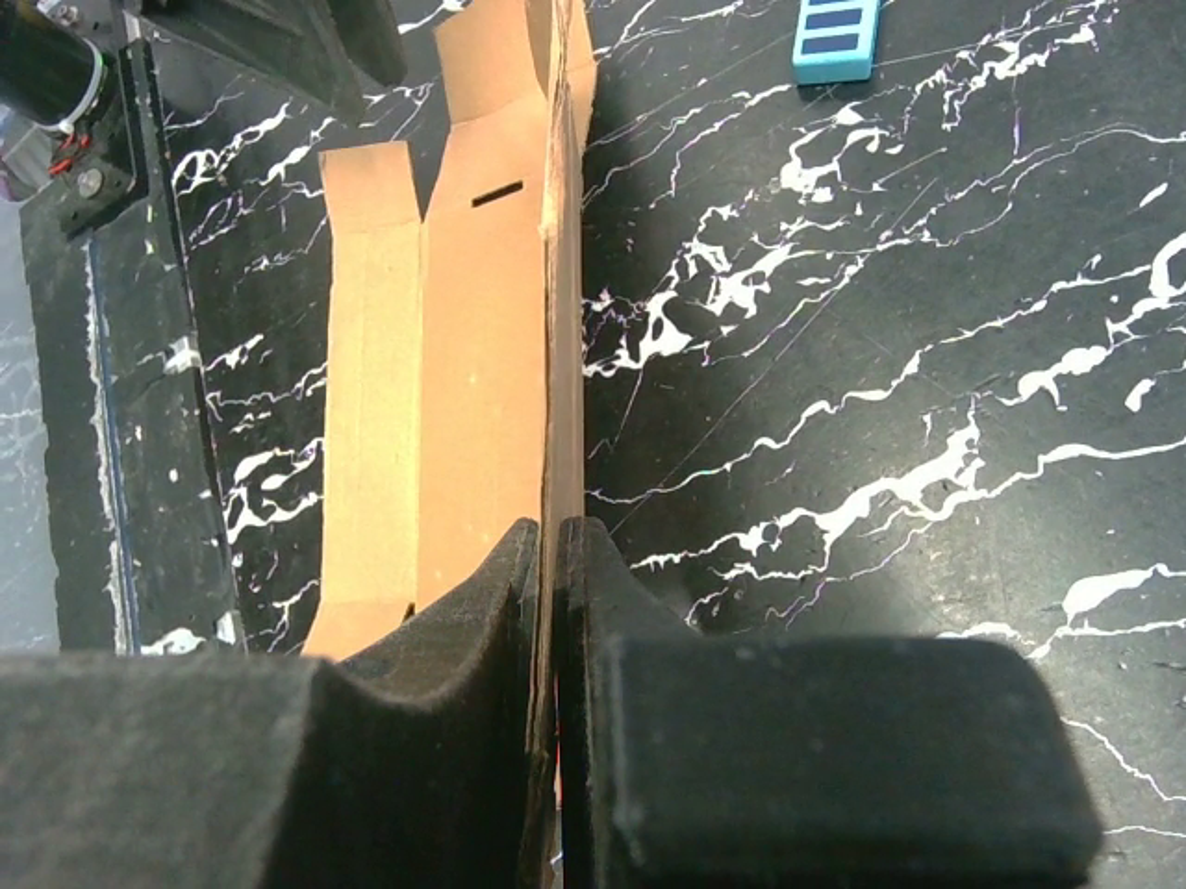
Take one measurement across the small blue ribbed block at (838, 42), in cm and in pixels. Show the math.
Physical size ~ 3.0 cm
Edge pixels: (795, 42), (875, 42)
Apparent size = 875 - 795 = 80 px
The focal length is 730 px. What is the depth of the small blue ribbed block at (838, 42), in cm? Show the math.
Depth = focal length * physical size / apparent size = 730 * 3.0 / 80 = 27.4 cm
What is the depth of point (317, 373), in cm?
36.3
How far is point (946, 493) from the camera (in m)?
0.25
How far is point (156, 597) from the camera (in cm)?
37.7
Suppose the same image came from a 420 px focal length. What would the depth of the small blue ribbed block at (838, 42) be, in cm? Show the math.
Depth = focal length * physical size / apparent size = 420 * 3.0 / 80 = 15.8 cm
